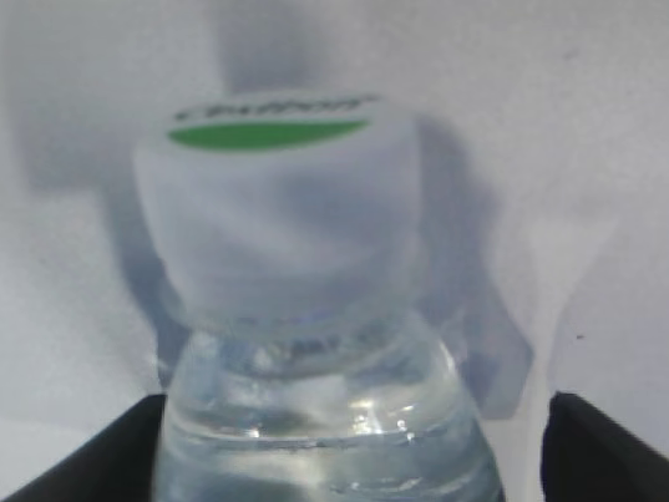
Give the lateral move that would center the gripper on the bottle.

left: 0.006 m

Tell me the distance between the camera and the bottle.

0.103 m

